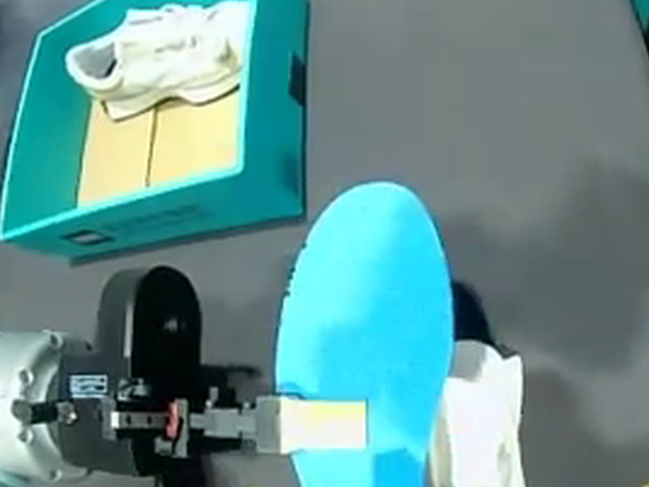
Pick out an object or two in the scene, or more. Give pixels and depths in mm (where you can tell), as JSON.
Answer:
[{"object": "shoe", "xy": [492, 483]}, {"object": "insole", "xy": [371, 301], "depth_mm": 248}]

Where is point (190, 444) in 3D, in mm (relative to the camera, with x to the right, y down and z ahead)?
(-70, 94, 233)

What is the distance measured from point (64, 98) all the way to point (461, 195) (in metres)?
0.582

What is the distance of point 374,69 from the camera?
567mm

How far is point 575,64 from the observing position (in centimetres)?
48.6

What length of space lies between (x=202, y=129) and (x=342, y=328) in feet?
1.494

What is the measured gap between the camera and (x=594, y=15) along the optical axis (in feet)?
1.605

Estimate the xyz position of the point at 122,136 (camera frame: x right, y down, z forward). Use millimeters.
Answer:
(-292, -154, 684)

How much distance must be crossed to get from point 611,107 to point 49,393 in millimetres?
549

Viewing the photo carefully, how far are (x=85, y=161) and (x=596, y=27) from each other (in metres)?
0.696

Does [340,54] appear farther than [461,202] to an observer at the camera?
Yes

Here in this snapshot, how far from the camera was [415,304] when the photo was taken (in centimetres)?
24.2

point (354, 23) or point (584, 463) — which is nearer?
point (584, 463)

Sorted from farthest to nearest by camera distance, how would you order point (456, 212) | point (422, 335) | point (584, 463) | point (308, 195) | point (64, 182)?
point (64, 182) > point (308, 195) > point (456, 212) > point (584, 463) > point (422, 335)

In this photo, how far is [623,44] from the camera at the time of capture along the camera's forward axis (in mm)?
470

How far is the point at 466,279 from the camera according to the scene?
48.1 cm

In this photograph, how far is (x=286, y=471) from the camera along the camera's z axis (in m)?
0.508

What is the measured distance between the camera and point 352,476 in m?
0.224
